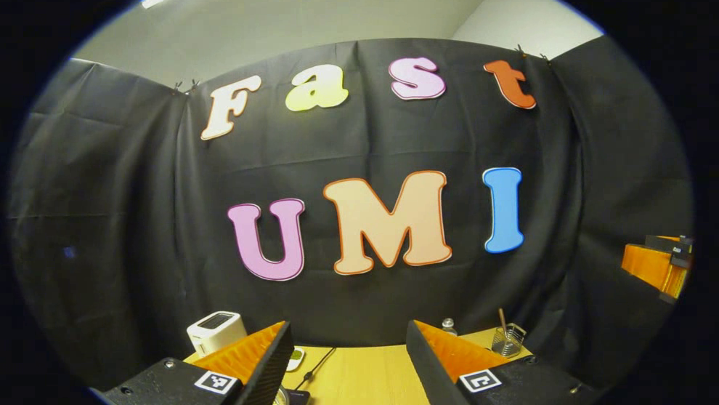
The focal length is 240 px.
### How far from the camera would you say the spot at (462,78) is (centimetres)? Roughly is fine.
66 centimetres

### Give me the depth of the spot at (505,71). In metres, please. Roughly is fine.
0.62 metres

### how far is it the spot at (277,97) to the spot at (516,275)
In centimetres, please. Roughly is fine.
110 centimetres

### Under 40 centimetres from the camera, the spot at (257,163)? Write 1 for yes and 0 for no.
0

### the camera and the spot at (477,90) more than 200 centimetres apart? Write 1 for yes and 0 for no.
0

